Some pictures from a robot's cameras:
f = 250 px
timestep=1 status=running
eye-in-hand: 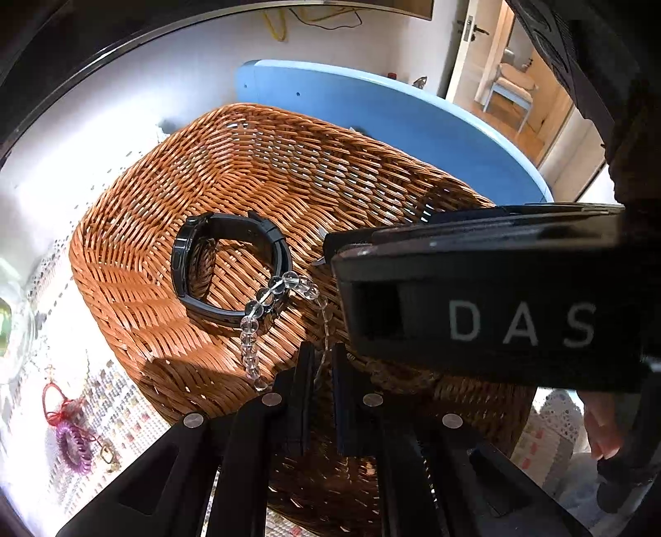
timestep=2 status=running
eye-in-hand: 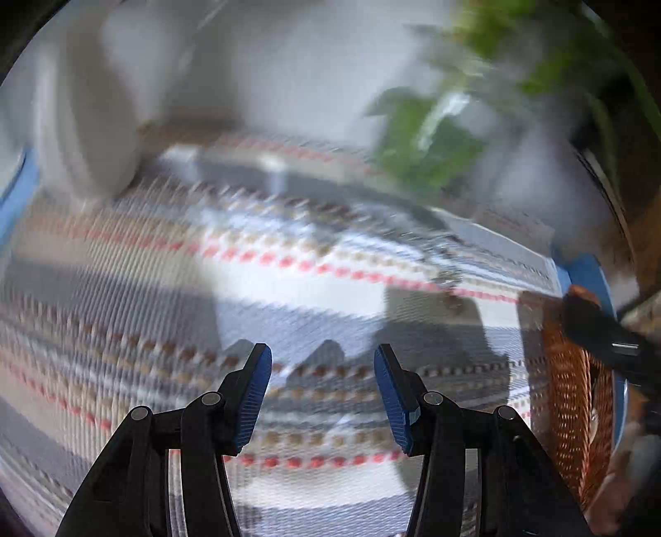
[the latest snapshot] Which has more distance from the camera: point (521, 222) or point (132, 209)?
point (521, 222)
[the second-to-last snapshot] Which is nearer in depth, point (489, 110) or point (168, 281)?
point (168, 281)
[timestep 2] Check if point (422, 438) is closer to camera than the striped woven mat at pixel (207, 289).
yes
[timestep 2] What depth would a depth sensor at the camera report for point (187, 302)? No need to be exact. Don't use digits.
six inches
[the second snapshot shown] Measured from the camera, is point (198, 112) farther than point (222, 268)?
yes
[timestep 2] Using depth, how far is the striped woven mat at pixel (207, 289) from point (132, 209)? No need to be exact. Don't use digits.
four inches
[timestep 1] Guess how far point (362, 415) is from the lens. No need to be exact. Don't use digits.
three inches
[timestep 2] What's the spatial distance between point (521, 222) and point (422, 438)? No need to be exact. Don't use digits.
fifteen inches
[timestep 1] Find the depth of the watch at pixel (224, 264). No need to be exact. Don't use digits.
six inches
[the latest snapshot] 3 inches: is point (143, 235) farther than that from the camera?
yes
